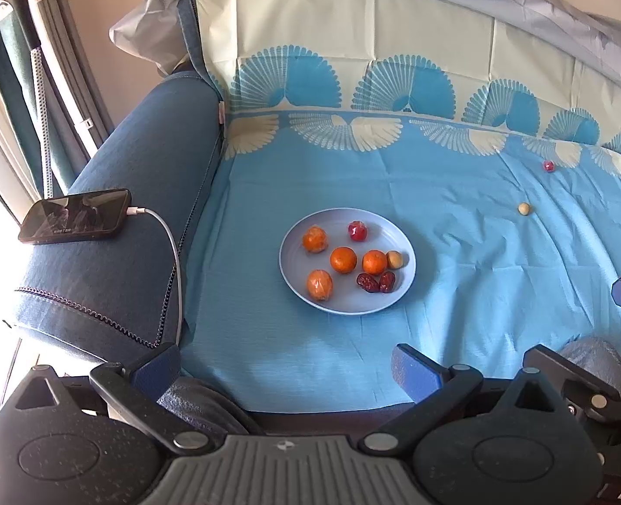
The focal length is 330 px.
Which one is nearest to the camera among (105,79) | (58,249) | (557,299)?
(58,249)

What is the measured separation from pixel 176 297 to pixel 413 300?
0.323m

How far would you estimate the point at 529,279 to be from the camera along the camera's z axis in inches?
17.43

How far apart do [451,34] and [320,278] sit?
672 millimetres

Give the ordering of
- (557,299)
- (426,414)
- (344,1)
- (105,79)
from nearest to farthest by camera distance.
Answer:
(426,414) < (557,299) < (344,1) < (105,79)

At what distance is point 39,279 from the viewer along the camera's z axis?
0.263m

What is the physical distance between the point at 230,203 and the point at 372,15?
0.533 metres

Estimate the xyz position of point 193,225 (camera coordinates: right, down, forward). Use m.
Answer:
(-0.191, -0.045, 0.507)

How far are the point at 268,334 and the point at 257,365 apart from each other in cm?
4.4

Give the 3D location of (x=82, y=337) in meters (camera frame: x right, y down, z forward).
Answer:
(-0.221, 0.081, 0.250)

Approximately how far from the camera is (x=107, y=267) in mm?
303

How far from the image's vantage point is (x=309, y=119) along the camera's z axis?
0.729m

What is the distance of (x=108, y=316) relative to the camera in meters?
0.280

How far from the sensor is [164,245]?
0.388 meters

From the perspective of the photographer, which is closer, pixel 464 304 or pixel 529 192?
pixel 464 304

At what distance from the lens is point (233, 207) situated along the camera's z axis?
54.6 centimetres

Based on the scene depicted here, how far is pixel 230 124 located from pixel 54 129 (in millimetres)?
503

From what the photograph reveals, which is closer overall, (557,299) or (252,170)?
(557,299)

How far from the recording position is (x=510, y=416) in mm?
61

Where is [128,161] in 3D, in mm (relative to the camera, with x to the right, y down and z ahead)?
(-265, -137, 410)

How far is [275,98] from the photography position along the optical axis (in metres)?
0.698

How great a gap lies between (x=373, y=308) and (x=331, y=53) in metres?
0.569

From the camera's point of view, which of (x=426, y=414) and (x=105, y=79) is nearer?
(x=426, y=414)
